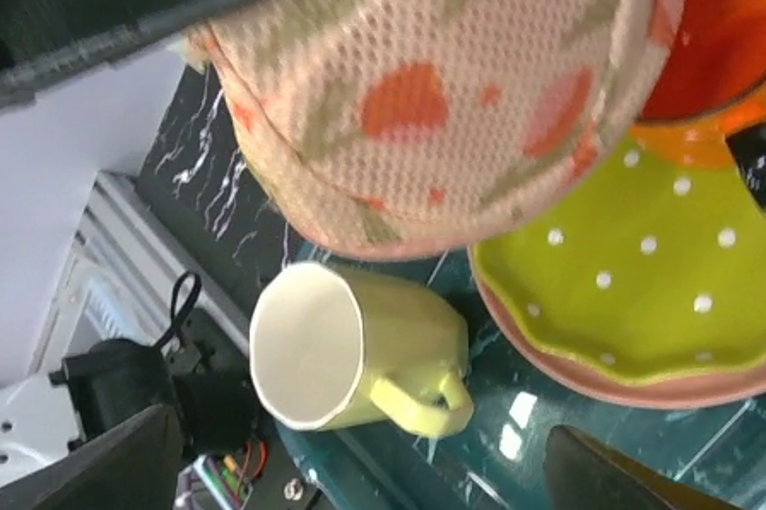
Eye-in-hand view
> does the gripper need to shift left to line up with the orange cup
No.
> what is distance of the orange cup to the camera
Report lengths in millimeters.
Relative to the camera, the orange cup sits at a depth of 223 millimeters.
